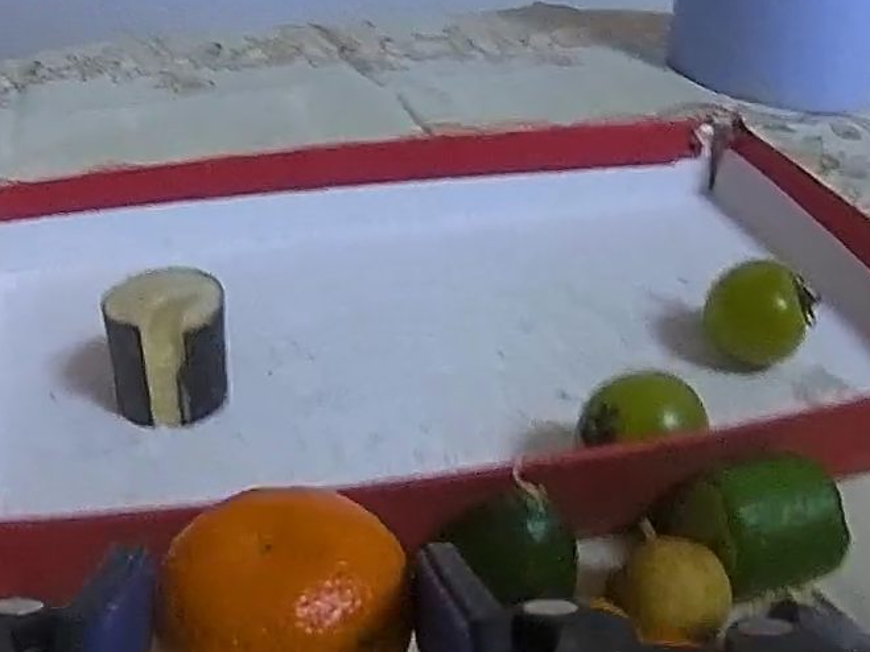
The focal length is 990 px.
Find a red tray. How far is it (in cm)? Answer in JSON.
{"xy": [429, 301], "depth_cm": 34.0}
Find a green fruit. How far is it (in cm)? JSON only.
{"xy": [759, 306], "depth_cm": 28.5}
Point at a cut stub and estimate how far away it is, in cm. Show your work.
Pixel: (165, 318)
Edge pixels: (161, 269), (168, 425)
Size in the image = sqrt((168 - 161)^2 + (425 - 269)^2) = 156 px
Actual size ≈ 4.5 cm
Depth = focal length * actual size / size in the image = 990 * 4.5 / 156 = 28.6 cm
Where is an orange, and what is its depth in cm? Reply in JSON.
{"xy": [283, 586], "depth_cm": 13.3}
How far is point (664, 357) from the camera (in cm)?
30.7
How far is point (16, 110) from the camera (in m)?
0.54
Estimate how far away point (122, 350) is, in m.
0.27
